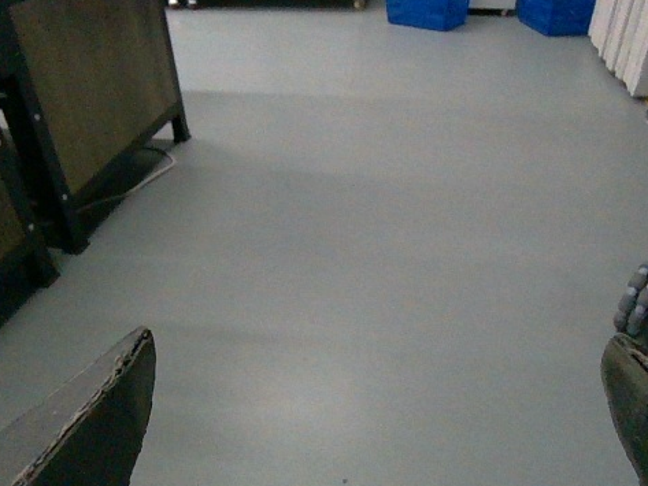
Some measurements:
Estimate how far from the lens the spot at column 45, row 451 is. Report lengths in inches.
The spot at column 45, row 451 sits about 2.7 in away.
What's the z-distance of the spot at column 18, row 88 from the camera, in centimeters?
Estimated at 108.2 cm.
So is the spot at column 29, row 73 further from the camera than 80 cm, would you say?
Yes
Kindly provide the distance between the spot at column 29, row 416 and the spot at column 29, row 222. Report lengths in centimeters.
I get 121.7 cm.
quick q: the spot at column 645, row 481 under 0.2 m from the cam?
Yes
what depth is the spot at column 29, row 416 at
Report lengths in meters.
Close to 0.076 m.
